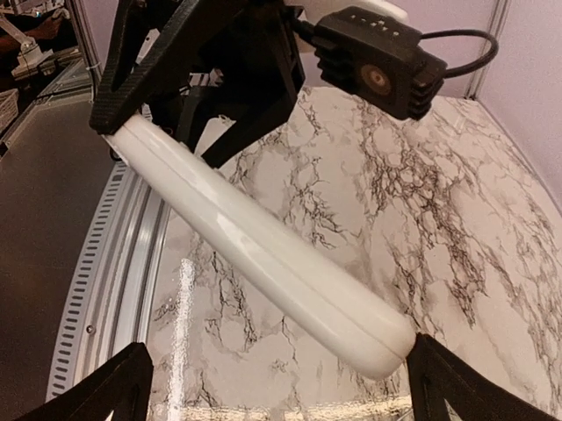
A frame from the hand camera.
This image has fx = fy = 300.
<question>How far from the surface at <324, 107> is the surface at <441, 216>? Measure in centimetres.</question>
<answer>The distance is about 31.8 centimetres.</answer>
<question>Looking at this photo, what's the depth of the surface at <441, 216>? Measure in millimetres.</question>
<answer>Roughly 407 millimetres from the viewpoint.</answer>
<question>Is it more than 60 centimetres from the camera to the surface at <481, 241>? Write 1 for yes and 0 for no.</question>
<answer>0</answer>
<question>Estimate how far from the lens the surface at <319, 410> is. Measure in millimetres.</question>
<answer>It's 252 millimetres away.</answer>
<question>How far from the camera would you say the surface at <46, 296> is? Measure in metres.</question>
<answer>Around 0.319 metres.</answer>
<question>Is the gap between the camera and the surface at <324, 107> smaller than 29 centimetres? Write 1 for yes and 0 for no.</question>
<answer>0</answer>
